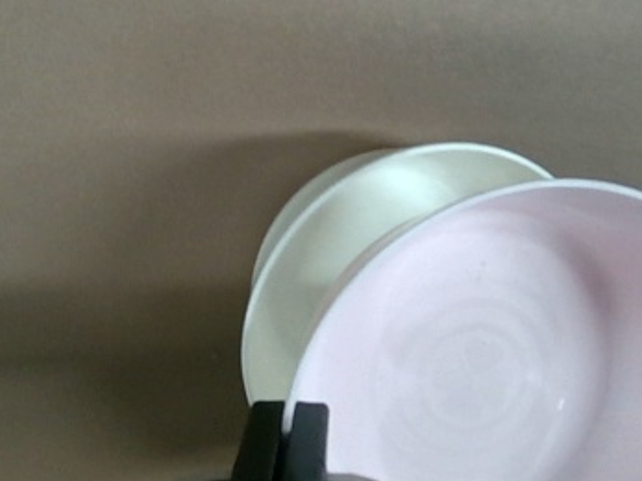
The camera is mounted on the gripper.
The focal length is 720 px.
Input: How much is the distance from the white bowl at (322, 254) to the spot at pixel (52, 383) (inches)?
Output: Around 3.7 inches.
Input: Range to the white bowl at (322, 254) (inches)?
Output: Around 8.8 inches.
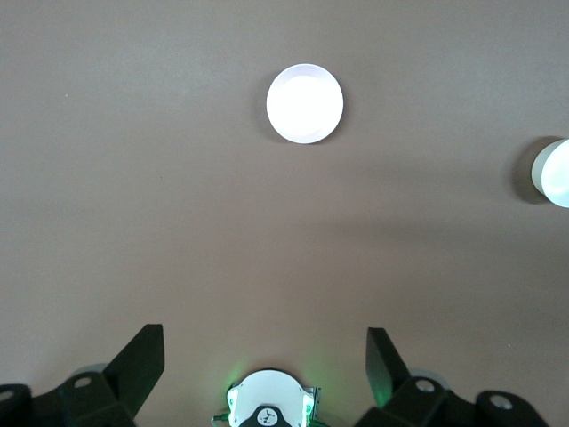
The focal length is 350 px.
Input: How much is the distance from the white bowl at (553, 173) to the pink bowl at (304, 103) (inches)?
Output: Around 16.8 inches.
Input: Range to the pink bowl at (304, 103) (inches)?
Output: Around 22.6 inches.
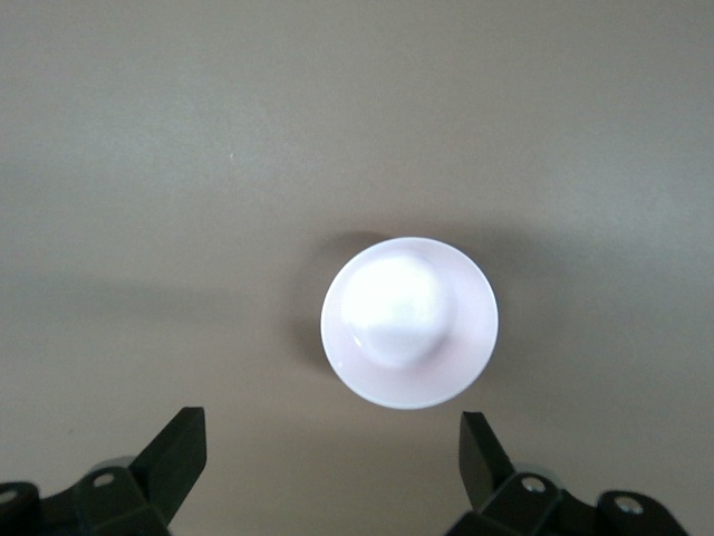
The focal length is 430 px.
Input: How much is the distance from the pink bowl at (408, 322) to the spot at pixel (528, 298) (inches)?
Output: Around 3.8 inches.
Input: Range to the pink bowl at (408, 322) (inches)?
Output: Around 13.1 inches.
